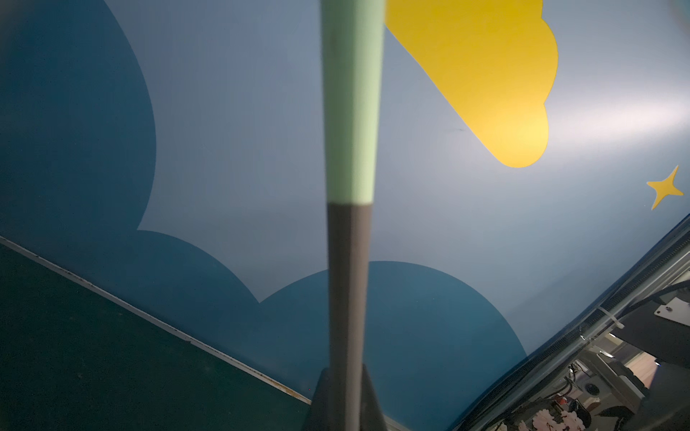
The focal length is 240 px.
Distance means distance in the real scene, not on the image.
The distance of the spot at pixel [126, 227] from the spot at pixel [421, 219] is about 45 cm.
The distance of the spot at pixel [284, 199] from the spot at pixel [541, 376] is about 62 cm.
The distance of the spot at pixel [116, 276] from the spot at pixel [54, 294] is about 8 cm.
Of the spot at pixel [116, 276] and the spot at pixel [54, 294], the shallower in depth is the spot at pixel [54, 294].
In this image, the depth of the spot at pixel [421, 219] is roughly 39 cm.
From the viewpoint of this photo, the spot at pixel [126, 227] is 35 cm away.
